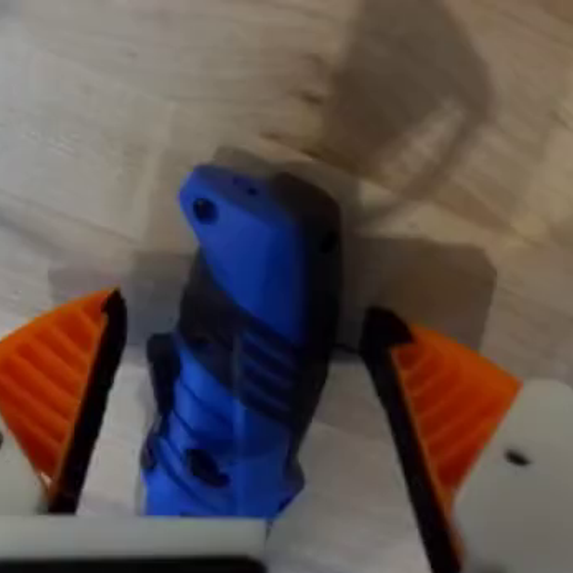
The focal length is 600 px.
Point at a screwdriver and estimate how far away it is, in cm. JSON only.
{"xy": [241, 372], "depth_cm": 17.0}
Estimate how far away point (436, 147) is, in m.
0.170
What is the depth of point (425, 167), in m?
0.173
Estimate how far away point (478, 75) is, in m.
0.159
